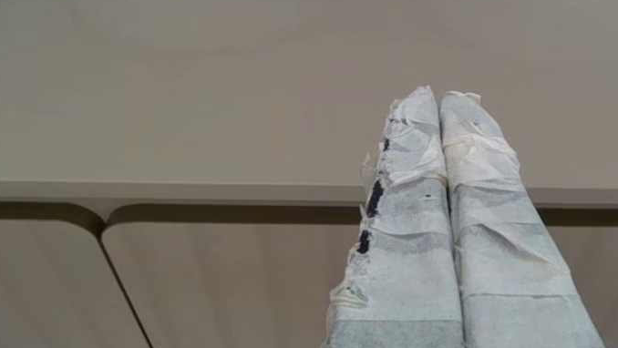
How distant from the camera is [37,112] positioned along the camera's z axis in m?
0.426

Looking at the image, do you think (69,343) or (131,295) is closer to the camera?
(131,295)

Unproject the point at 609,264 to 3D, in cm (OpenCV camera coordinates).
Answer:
(21.0, 6.4, 39.3)

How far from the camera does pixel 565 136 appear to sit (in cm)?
38.3

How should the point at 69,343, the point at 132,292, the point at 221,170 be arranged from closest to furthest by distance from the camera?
the point at 221,170, the point at 132,292, the point at 69,343

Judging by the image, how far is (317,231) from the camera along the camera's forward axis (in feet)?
1.272

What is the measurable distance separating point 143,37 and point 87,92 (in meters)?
0.069

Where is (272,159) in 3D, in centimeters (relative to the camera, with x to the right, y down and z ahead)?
(-2.1, -0.9, 38.4)

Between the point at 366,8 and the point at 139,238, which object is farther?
the point at 366,8

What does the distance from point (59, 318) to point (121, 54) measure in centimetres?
21.0

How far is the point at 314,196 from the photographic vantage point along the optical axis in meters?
0.369

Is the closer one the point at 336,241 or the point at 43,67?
the point at 336,241

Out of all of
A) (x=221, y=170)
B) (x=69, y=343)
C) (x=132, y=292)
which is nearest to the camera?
(x=221, y=170)

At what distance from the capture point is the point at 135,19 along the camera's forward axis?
19.54 inches

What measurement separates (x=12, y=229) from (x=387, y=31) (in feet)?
0.989

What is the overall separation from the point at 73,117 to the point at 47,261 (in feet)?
0.326

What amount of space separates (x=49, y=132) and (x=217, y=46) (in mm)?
133

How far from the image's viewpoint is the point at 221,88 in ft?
1.418

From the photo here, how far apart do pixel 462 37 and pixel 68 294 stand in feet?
1.171

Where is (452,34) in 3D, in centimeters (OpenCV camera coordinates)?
(11.7, -11.4, 46.5)

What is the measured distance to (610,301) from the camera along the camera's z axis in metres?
0.427

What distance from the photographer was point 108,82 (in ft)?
1.460

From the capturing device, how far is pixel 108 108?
1.396 ft
